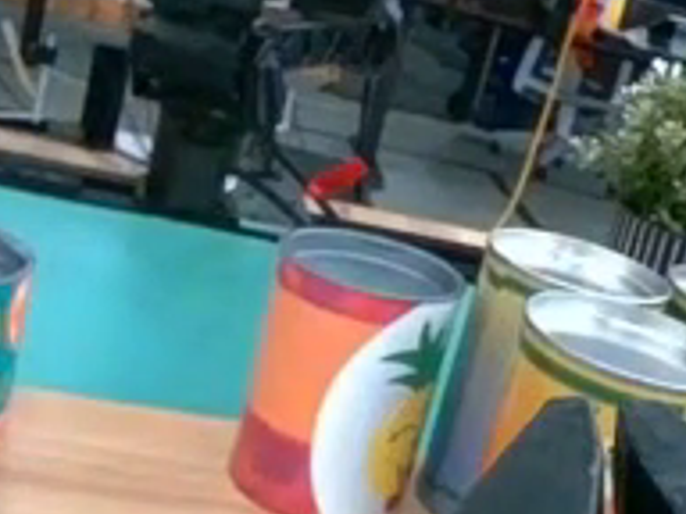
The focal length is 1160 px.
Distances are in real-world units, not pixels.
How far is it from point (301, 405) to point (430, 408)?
1.86 inches

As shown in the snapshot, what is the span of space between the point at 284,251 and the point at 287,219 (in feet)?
1.370

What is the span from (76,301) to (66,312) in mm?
18

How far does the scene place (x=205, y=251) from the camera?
0.712 meters

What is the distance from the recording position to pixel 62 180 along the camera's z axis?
31.40 inches

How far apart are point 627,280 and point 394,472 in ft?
0.330

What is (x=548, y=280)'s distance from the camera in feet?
1.210

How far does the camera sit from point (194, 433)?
413 millimetres

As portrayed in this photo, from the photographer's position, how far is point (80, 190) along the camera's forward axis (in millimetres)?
786

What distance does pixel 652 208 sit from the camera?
62.3cm

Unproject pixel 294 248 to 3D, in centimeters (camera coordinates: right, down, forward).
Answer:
(-1.4, -0.3, 38.5)

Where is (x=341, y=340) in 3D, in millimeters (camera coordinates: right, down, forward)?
(1, 26, 362)

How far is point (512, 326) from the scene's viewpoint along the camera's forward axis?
1.224ft

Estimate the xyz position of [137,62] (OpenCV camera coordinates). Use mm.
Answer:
(-121, -118, 737)

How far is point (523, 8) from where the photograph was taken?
14.932ft

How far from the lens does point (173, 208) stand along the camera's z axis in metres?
0.759
